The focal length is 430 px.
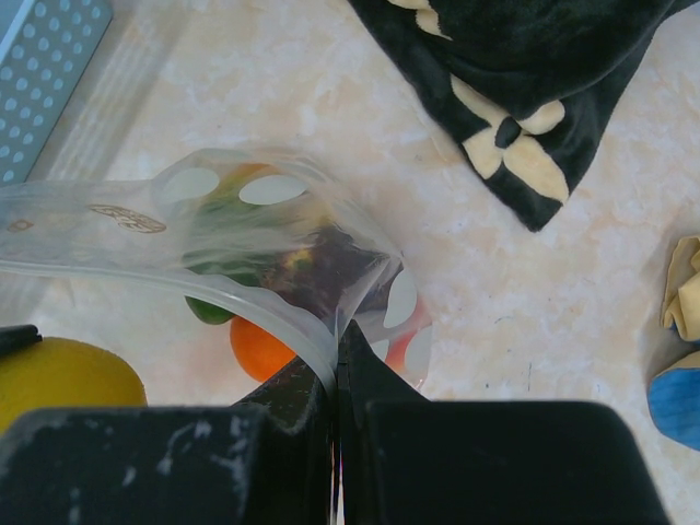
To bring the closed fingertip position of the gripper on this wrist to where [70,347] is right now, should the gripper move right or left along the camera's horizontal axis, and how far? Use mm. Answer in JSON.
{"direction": "left", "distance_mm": 65}

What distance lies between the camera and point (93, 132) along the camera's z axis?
0.328m

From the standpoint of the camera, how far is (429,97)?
350 millimetres

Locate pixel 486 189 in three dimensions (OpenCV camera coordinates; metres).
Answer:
(0.116, -0.065, 0.365)

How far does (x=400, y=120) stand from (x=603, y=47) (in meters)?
0.150

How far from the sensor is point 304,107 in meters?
0.348

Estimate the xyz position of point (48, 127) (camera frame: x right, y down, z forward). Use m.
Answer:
(-0.223, -0.103, 0.314)

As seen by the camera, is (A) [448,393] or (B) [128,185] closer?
(B) [128,185]

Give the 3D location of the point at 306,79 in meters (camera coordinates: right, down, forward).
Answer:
(-0.035, -0.153, 0.349)

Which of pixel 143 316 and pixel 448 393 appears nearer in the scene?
pixel 143 316

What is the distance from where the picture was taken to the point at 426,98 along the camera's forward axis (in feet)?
1.156

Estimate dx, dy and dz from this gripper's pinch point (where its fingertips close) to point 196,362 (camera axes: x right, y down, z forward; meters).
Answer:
(-0.116, 0.055, 0.185)

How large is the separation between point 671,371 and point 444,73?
12.38 inches

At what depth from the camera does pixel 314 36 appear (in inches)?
13.80

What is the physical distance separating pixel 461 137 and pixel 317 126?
0.116 m

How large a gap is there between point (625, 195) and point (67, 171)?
0.467 meters

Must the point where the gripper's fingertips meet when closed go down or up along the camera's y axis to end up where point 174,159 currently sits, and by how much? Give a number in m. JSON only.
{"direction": "up", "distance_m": 0.104}

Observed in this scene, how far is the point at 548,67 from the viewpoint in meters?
0.307

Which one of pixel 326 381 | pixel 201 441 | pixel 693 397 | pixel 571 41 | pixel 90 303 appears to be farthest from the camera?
pixel 693 397

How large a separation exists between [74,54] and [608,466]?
38.3 centimetres

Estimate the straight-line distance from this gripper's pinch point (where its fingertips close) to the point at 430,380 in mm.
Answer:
231

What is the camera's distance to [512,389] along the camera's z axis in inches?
14.36

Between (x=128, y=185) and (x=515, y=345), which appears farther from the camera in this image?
(x=515, y=345)

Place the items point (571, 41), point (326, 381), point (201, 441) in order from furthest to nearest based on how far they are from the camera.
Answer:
point (571, 41)
point (326, 381)
point (201, 441)

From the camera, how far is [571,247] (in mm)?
374

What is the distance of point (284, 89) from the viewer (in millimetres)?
347

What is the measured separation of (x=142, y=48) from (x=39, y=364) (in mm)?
319
